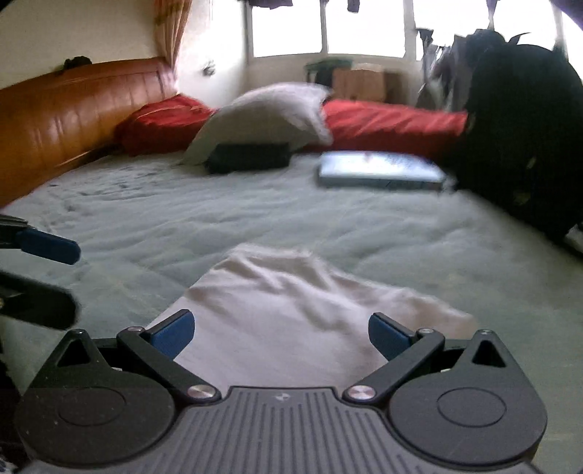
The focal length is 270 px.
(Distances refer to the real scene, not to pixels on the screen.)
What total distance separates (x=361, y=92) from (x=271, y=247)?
1747 millimetres

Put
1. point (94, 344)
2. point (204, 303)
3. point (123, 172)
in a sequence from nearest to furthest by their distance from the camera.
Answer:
point (94, 344) < point (204, 303) < point (123, 172)

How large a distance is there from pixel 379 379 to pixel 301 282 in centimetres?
15.3

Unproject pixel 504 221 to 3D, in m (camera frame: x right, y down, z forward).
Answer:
(0.345, -0.045, 0.314)

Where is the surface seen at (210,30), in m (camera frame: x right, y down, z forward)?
(-0.685, -2.096, 1.894)

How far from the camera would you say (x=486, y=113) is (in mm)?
376

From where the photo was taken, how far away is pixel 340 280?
216mm

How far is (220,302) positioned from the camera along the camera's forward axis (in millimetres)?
200

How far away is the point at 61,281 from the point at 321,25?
2651mm

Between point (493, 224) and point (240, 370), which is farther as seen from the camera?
point (493, 224)

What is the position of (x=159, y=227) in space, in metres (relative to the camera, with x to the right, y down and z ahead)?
(-0.152, -0.028, 0.313)

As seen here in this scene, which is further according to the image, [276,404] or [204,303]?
[204,303]

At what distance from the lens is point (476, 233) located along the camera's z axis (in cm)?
28.6

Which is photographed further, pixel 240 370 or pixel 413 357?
pixel 240 370

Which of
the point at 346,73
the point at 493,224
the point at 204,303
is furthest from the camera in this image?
the point at 346,73

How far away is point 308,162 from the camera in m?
0.500

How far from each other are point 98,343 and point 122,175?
0.601 meters

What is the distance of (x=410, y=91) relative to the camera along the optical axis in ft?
4.979

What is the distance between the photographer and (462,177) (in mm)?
456

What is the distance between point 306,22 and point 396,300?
8.755ft

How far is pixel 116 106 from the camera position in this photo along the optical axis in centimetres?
97.6

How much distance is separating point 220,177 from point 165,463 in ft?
1.524

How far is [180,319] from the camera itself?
11.7 cm
